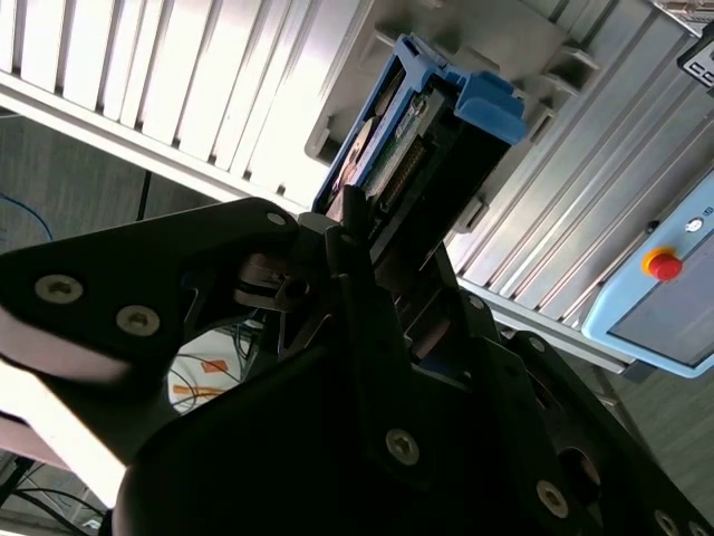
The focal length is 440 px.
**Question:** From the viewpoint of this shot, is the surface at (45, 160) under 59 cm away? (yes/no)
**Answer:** No.

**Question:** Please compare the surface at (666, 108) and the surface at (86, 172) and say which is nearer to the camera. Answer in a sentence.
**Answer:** It looks like the surface at (666, 108) is nearer.

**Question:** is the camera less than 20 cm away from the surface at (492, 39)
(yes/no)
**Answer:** No.

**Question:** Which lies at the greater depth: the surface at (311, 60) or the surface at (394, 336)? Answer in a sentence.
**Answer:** It's the surface at (311, 60).

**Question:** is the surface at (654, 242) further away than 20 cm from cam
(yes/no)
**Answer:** Yes.

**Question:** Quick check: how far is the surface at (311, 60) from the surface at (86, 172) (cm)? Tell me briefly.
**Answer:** approx 123.2 cm

